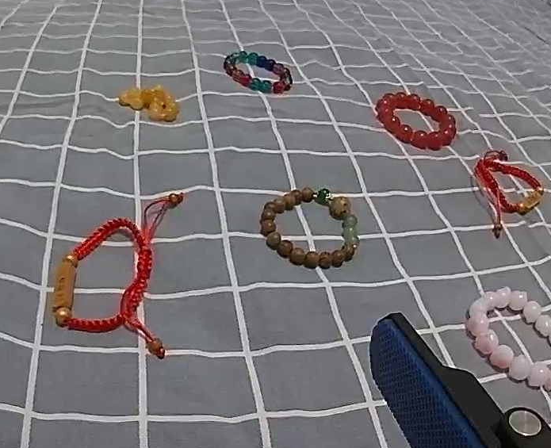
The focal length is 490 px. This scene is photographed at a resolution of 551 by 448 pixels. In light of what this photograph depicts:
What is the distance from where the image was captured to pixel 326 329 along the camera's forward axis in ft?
0.781

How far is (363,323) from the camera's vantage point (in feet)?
0.798

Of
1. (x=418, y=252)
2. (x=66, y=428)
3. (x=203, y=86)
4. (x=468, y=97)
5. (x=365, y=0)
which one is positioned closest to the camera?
(x=66, y=428)

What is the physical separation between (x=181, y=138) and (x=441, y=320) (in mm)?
205

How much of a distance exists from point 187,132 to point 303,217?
10.5 centimetres

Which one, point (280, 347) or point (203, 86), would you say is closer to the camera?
point (280, 347)

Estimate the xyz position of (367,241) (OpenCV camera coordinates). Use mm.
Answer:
(56, 11, 291)

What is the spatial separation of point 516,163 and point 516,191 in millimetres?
44

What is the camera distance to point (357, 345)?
0.761ft

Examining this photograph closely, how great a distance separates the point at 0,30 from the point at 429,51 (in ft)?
1.590

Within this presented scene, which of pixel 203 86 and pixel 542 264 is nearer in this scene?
pixel 542 264

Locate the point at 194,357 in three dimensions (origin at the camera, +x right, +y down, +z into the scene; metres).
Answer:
(-0.035, 0.061, 0.215)

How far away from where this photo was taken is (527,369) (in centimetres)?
21.9

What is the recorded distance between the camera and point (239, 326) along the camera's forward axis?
23.2 centimetres

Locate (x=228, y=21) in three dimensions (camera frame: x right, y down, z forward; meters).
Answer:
(-0.046, -0.222, 0.503)

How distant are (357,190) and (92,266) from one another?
0.573 feet

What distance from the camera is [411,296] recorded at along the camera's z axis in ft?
0.859

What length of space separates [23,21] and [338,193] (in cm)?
38.1

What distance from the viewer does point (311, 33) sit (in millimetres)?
497

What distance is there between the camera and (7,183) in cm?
25.9

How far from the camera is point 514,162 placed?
389mm

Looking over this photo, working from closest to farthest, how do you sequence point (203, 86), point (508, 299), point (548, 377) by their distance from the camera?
point (548, 377)
point (508, 299)
point (203, 86)

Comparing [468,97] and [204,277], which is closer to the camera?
[204,277]
